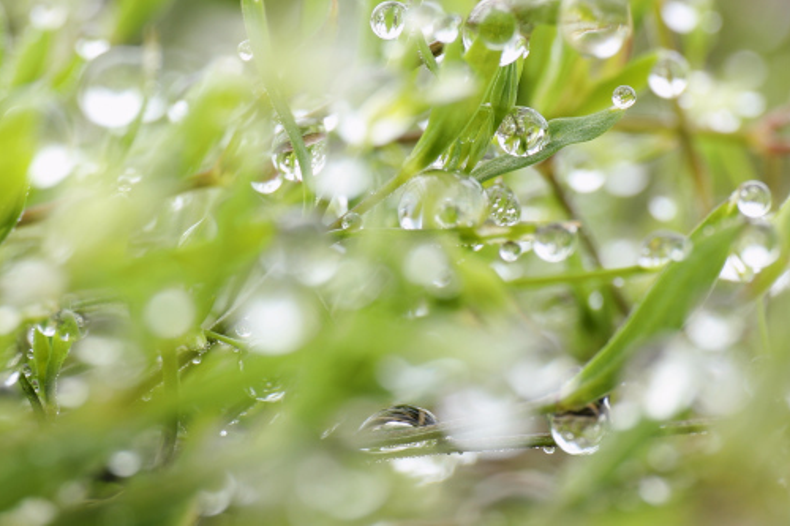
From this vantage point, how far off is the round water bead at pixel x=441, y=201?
About 5.7cm

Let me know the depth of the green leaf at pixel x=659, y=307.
About 5.5cm

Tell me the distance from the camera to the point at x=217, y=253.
About 4.7cm

